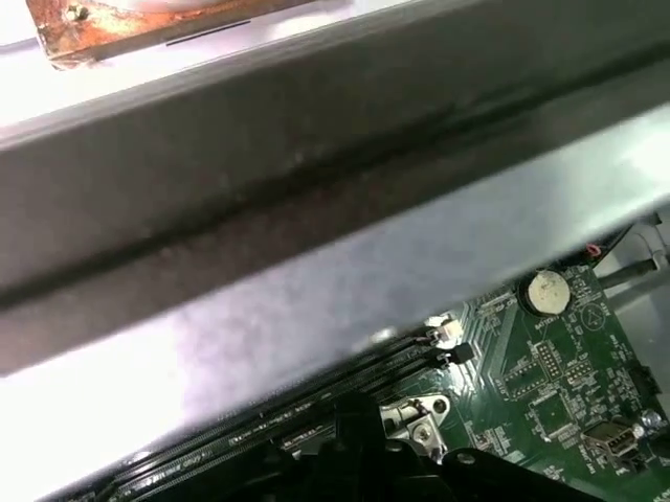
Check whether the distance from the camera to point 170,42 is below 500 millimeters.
Yes

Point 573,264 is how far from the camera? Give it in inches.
7.5 inches from the camera.

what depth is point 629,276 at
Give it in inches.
Around 8.4 inches.

